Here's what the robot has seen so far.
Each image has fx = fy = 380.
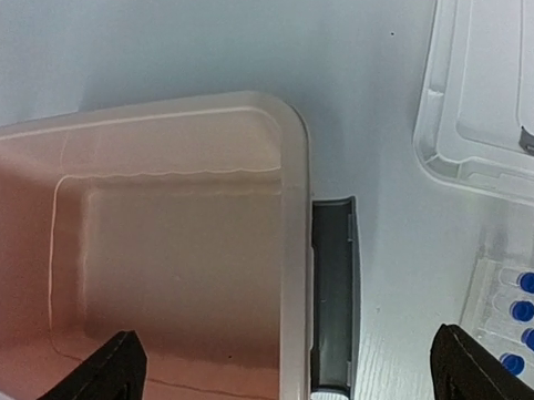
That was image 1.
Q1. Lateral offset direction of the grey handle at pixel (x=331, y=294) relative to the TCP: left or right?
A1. right

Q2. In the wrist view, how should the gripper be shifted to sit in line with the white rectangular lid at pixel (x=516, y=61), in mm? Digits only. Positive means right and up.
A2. (+217, +37)

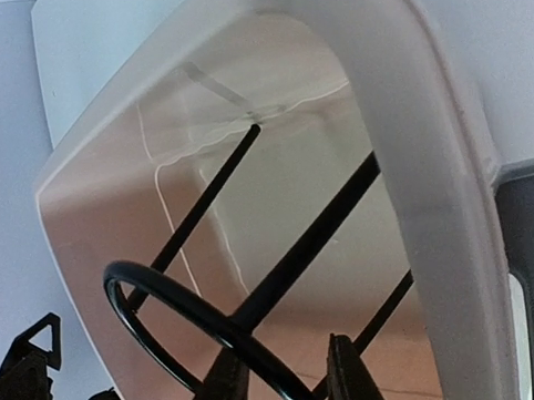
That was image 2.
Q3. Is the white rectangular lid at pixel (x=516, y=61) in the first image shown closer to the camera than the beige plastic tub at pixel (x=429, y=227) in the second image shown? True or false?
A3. False

